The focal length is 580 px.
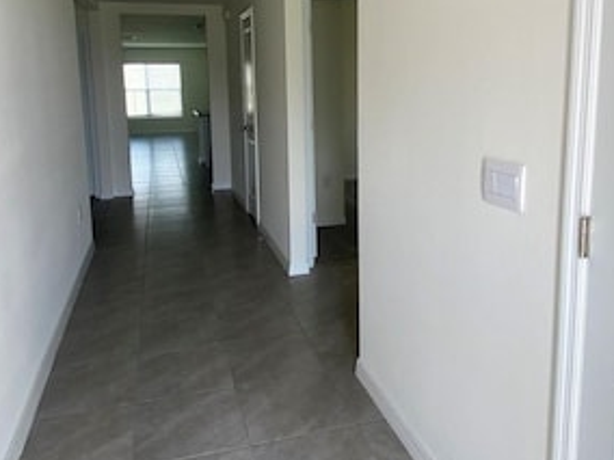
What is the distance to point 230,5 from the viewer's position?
20.7 feet

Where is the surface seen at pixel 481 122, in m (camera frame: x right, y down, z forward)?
(0.49, -0.31, 1.59)

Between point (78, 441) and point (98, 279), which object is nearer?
point (78, 441)

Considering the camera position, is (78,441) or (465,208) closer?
(465,208)

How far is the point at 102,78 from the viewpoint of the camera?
6374 mm

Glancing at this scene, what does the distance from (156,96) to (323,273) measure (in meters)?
12.2

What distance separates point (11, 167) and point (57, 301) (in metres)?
1.14

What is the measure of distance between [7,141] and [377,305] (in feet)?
5.56

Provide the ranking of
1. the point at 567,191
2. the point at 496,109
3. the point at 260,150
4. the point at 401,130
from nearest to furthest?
the point at 567,191 → the point at 496,109 → the point at 401,130 → the point at 260,150

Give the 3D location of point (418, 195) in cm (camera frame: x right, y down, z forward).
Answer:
(40, -14, 205)

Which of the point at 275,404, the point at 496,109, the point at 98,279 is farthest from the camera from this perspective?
the point at 98,279

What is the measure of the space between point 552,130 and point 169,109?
48.9ft

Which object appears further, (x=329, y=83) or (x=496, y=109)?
(x=329, y=83)

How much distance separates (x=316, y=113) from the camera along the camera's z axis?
5217 millimetres

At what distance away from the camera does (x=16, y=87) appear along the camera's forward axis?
8.35 ft

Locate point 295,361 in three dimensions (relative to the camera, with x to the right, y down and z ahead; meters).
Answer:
(-0.06, 0.65, 3.08)

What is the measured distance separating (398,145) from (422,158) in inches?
8.0

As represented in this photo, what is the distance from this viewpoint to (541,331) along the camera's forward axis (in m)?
1.45

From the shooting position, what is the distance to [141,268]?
14.8 ft

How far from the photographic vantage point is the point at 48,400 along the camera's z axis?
9.04ft

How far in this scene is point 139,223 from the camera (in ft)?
19.2

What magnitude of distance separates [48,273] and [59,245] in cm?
39

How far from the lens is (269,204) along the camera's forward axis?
16.4 ft
